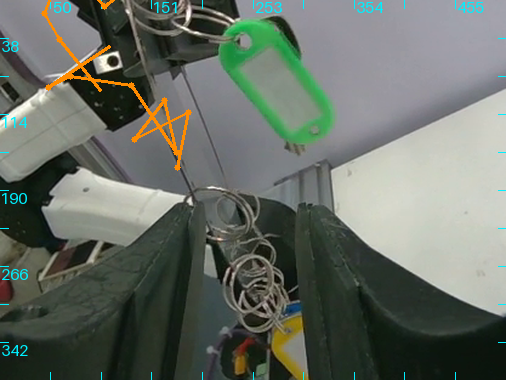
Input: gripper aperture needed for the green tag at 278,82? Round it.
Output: 2 centimeters
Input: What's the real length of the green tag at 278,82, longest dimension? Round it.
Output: 5 centimeters
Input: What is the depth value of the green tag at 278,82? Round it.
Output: 17 centimeters
